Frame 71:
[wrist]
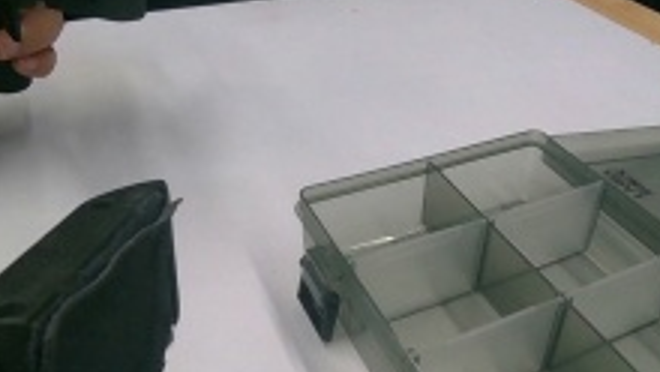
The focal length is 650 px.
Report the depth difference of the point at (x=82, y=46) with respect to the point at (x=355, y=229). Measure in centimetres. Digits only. 18.0
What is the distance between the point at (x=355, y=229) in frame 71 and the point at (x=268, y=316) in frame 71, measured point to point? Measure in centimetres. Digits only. 5.6
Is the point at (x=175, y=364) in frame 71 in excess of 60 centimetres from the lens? no
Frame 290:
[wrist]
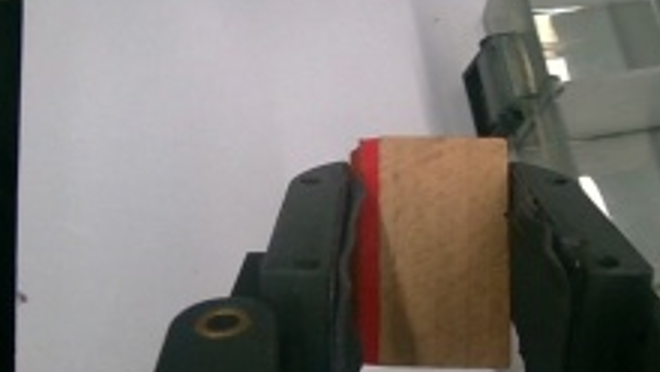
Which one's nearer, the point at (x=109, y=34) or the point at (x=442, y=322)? point at (x=442, y=322)
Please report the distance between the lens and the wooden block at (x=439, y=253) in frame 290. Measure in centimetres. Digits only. 8.3
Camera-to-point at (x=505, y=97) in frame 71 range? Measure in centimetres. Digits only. 43.6
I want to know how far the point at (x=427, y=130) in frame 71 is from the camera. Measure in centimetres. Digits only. 39.9
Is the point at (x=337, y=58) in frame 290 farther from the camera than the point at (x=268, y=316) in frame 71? no
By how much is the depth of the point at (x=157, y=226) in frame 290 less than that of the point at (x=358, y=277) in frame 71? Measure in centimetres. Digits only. 4.3
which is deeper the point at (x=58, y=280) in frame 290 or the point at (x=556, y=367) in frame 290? point at (x=58, y=280) in frame 290
